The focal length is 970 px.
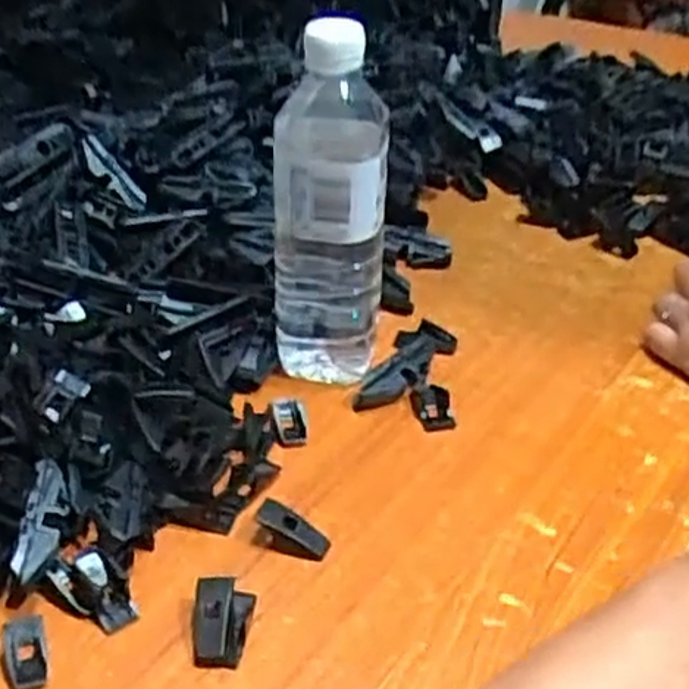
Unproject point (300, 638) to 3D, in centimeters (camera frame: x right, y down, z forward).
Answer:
(-2.1, 13.8, 44.5)

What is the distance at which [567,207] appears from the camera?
845 millimetres

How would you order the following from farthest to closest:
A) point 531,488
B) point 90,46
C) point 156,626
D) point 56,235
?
point 90,46 → point 56,235 → point 531,488 → point 156,626

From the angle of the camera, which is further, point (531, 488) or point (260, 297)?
point (260, 297)

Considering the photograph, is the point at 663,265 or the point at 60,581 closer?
the point at 60,581

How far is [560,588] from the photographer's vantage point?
47.7 cm

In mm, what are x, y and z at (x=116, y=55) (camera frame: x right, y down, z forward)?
(-239, -302, 1024)

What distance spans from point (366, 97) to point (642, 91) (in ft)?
1.875

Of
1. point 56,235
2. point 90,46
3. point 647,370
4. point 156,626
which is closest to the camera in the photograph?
point 156,626

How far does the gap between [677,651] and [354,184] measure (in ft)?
1.062

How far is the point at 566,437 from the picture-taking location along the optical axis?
0.586 metres

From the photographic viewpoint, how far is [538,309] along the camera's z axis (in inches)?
28.03

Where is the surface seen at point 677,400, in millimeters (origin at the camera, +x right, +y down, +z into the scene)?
(209, 36, 618)

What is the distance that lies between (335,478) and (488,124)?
1.530 ft

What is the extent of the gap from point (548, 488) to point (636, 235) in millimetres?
334

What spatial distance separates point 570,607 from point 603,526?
2.56 inches

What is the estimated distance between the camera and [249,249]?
0.708m

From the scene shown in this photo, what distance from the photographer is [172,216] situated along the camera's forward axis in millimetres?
730

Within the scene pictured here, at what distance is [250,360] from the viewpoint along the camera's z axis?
61.0cm

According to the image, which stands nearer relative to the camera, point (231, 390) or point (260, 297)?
point (231, 390)

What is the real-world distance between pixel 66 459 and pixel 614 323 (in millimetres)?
399

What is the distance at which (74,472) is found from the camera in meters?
0.494

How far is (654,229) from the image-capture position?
2.659 feet
